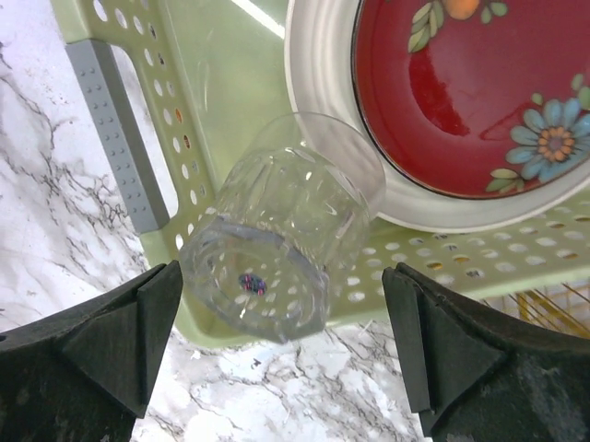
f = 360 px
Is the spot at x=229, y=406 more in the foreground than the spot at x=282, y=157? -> No
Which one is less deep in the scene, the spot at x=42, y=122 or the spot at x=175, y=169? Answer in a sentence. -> The nearer one is the spot at x=175, y=169.
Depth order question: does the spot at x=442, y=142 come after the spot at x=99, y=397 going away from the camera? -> Yes
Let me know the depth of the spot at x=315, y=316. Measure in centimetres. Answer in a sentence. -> I'd say 15 centimetres.
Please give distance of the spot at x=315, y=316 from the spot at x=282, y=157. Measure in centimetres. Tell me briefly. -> ~7 centimetres
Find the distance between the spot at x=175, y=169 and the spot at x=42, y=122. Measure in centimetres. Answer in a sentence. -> It comes to 11 centimetres.
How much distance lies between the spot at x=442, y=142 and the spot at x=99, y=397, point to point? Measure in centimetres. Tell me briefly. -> Approximately 20 centimetres.
